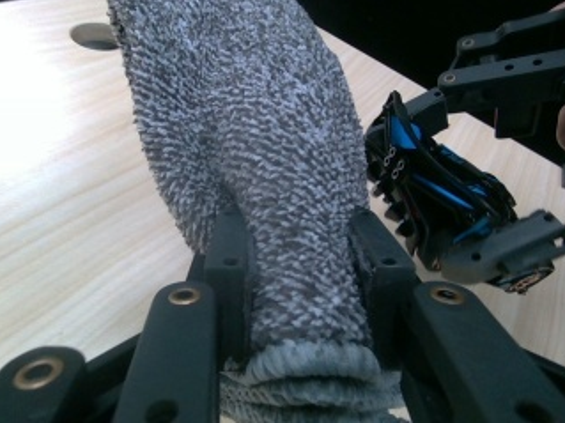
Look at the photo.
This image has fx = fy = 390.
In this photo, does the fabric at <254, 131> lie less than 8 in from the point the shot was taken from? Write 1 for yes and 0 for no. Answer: 1
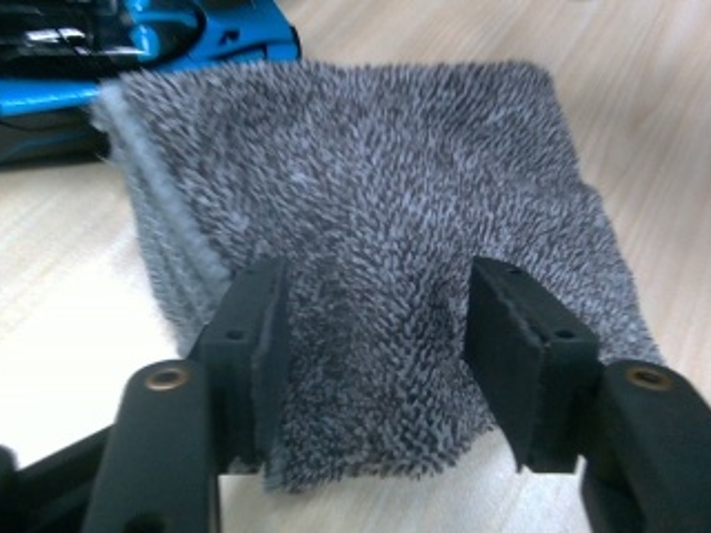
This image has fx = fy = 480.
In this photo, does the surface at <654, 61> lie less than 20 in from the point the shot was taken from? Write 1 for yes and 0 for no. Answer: 1
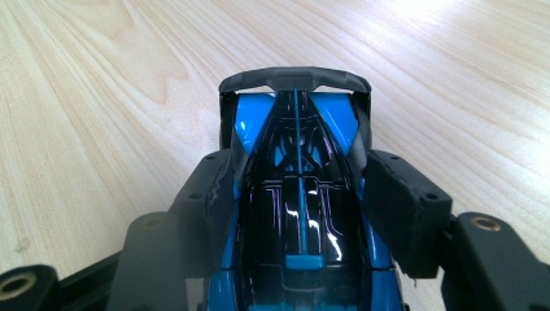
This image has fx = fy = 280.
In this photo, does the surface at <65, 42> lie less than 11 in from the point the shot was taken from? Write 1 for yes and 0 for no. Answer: 1
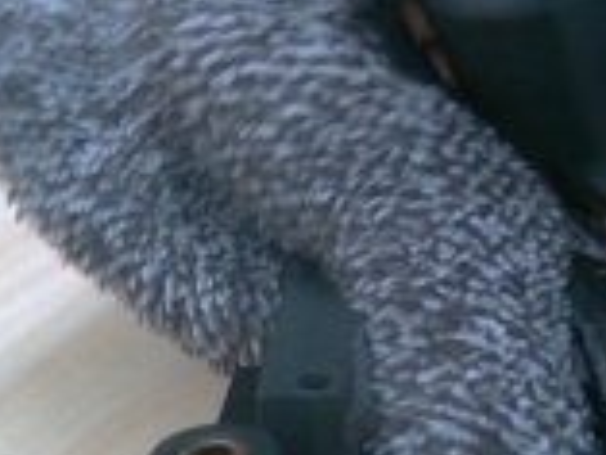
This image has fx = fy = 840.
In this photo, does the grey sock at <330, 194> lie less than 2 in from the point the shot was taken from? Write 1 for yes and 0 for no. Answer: 0
